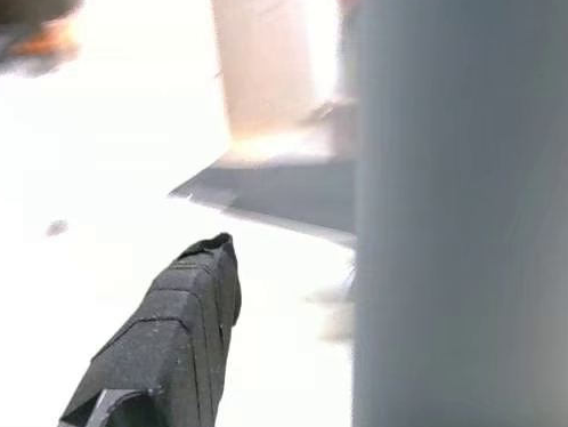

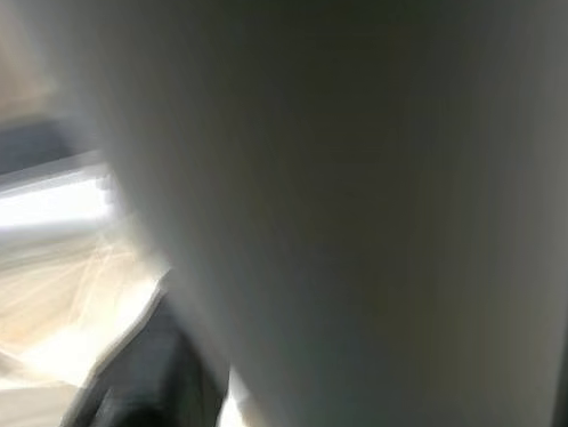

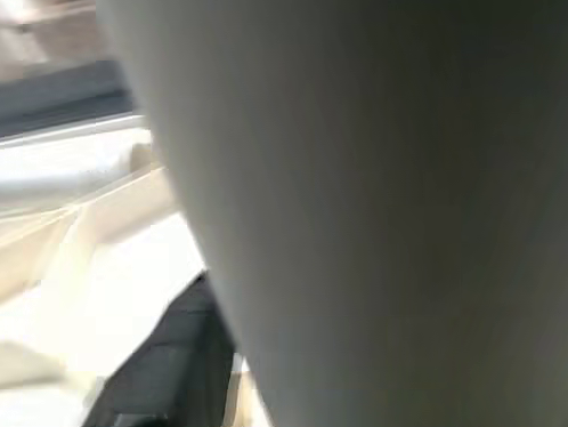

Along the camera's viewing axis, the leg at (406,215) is 4.2 cm out.
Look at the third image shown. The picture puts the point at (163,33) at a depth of 4.4 cm.
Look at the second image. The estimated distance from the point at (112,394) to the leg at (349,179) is 4.4 cm.
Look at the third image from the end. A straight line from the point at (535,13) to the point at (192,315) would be 6.0 cm long.
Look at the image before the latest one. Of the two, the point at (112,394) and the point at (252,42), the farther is the point at (112,394).
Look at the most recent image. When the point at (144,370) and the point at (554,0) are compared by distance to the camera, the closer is the point at (554,0).
